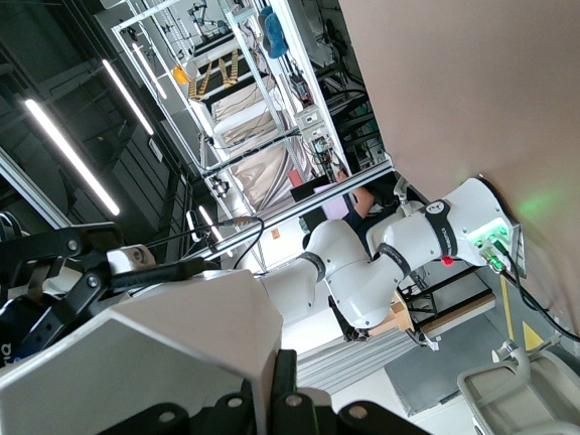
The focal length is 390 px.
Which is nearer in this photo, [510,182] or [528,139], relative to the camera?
[528,139]

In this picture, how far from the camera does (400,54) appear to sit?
97.4 cm

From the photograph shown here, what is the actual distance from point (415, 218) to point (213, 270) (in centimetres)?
67.2

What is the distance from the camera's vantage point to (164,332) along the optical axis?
0.426 feet

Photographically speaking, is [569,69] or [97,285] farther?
[569,69]

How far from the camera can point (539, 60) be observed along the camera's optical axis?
529 mm

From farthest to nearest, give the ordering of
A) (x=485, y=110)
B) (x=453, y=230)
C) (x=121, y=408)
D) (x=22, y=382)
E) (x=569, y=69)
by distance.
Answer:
(x=453, y=230)
(x=485, y=110)
(x=569, y=69)
(x=121, y=408)
(x=22, y=382)

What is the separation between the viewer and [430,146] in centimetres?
106.0

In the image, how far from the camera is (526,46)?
541mm

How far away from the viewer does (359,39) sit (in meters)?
1.233

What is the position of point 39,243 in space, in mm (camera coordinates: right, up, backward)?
(-168, -17, -264)

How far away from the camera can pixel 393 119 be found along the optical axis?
127.4 centimetres

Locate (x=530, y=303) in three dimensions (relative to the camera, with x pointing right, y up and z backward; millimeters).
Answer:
(533, -191, -841)

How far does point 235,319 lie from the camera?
0.149 meters

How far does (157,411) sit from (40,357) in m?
0.056

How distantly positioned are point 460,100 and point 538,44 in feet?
0.875

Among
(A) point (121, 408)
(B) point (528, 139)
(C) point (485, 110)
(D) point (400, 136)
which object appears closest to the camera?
(A) point (121, 408)

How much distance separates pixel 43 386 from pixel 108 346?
0.077ft

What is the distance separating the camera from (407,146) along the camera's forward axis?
126.1 centimetres

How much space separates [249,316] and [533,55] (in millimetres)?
585

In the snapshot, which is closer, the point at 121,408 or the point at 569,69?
the point at 121,408

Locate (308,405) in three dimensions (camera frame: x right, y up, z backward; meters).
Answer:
(0.006, -0.056, -0.113)

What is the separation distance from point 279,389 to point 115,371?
0.073 m
